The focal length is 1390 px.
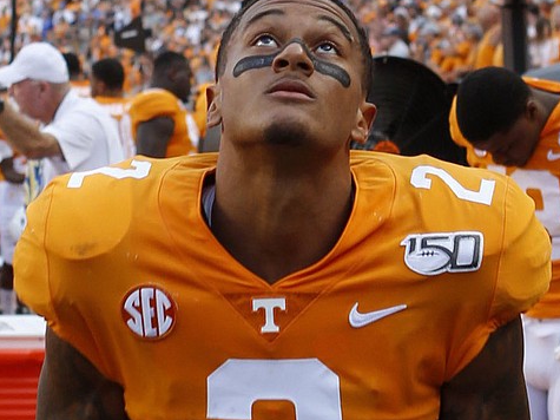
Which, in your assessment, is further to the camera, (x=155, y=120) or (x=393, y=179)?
(x=155, y=120)

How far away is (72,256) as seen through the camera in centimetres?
197

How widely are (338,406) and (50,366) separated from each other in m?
0.44

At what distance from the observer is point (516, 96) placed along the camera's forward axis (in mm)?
4099

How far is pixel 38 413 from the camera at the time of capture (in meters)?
2.10

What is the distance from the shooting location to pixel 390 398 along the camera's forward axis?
1.96 meters

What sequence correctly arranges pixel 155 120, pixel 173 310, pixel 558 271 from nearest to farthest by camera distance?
pixel 173 310
pixel 558 271
pixel 155 120

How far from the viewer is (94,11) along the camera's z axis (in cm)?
2682

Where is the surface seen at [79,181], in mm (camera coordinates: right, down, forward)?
(-301, -43, 2088)

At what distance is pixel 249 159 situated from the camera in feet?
6.62

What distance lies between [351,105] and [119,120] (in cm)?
731

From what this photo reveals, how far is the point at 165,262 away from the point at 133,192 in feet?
0.45

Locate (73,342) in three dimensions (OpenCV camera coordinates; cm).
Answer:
(-30, 19, 201)

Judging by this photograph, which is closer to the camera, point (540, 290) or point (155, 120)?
point (540, 290)

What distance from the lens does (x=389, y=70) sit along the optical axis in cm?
572

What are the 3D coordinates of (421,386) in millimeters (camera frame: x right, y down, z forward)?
(202, 252, 1988)

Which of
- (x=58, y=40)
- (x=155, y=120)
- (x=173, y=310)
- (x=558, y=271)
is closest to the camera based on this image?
(x=173, y=310)

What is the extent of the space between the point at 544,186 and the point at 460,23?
45.7 feet

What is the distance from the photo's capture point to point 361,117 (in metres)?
2.16

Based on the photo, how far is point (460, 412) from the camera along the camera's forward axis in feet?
6.62

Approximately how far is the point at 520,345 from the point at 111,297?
0.60m

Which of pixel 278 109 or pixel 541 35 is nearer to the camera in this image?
pixel 278 109

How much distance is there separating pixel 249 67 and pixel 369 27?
1602 centimetres
